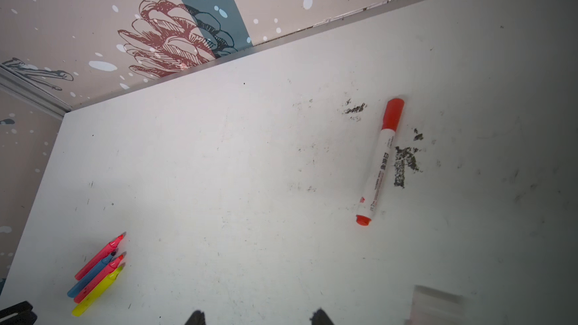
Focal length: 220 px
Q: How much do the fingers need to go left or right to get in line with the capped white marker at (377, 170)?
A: 136 millimetres right
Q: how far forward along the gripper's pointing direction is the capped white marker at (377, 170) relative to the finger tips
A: 174 millimetres
